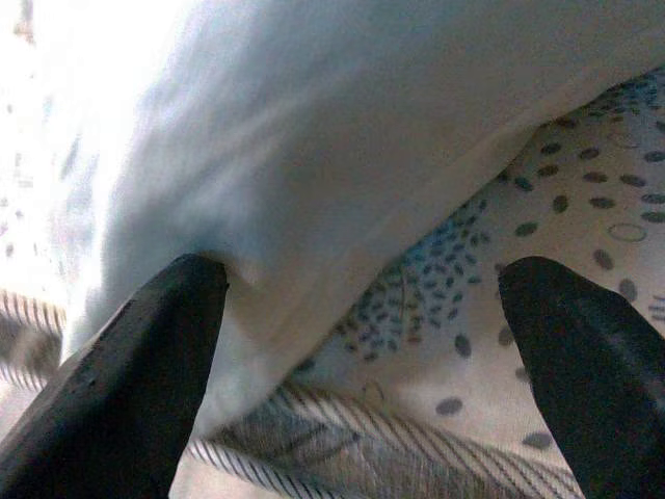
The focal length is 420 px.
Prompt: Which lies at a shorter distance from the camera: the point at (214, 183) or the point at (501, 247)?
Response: The point at (214, 183)

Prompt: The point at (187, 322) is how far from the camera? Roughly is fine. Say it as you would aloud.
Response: Eight centimetres

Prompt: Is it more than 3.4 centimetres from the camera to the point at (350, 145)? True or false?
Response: True

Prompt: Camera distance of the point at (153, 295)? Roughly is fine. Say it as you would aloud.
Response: Seven centimetres

